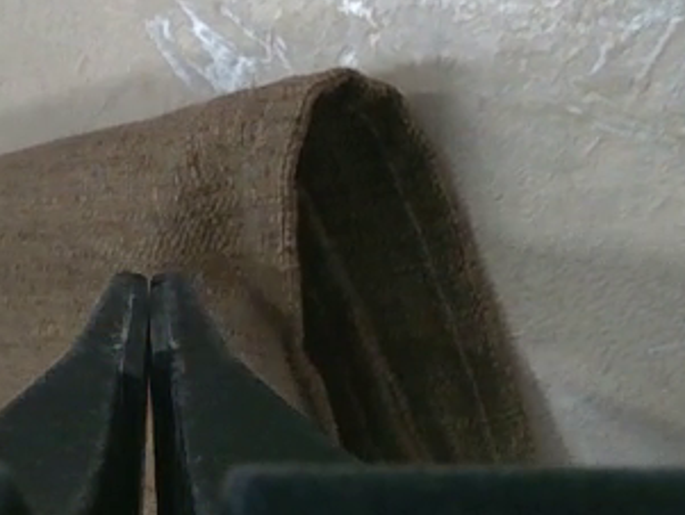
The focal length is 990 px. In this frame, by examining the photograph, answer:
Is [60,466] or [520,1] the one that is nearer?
[60,466]

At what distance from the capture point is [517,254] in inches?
5.94

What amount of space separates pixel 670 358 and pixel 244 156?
64mm

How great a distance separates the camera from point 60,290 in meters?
0.182

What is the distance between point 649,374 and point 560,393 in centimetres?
1.3

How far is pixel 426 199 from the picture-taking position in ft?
0.499

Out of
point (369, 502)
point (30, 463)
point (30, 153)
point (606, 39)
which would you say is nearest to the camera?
point (369, 502)

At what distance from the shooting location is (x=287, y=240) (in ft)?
0.479

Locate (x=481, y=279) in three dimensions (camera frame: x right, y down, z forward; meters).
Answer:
(0.020, 0.003, 0.154)

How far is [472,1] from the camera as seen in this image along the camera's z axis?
144mm

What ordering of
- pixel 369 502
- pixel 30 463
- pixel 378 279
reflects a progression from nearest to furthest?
1. pixel 369 502
2. pixel 30 463
3. pixel 378 279

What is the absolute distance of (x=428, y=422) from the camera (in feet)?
0.525

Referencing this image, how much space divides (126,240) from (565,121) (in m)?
0.072

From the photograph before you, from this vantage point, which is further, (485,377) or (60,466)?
(485,377)

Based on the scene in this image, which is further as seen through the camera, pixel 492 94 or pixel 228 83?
pixel 228 83

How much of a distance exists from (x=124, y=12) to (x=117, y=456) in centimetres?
11.9

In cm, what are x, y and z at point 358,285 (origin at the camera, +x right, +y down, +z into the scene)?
(0.2, 0.4, 15.8)

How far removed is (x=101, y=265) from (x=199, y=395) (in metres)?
0.082

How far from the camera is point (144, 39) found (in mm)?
178

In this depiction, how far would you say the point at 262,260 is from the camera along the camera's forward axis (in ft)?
0.494

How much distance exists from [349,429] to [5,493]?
4.95 inches

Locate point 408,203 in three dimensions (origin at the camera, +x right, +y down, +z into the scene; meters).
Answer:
(0.009, -0.008, 0.153)

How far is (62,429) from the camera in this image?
84 mm
